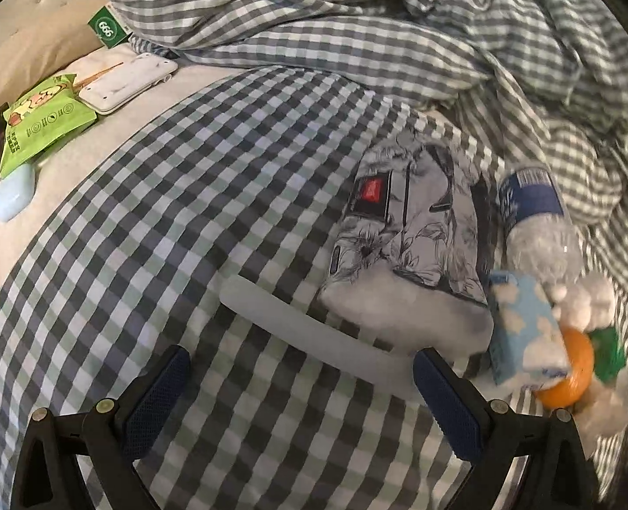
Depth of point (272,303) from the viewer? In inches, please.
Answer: The depth of point (272,303) is 4.7 inches.
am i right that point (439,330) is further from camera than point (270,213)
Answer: no
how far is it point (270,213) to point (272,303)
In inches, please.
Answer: Measured point to point, point (270,213) and point (272,303) are 2.1 inches apart.
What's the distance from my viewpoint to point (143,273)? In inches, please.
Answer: Measured from the camera, point (143,273) is 4.5 inches away.
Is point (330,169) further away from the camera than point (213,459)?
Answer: yes
